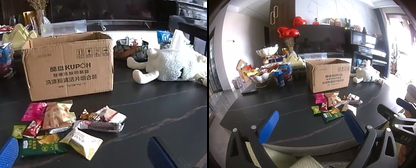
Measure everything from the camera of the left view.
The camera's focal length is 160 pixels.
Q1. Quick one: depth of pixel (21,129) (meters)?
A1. 0.311

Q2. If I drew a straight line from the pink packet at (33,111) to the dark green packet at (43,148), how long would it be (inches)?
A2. 4.2

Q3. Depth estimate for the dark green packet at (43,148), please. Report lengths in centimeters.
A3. 26.9

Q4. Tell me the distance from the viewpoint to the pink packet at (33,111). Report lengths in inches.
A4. 13.5

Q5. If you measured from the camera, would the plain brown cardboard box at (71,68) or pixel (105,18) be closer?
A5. plain brown cardboard box at (71,68)

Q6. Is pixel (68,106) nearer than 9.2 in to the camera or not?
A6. nope

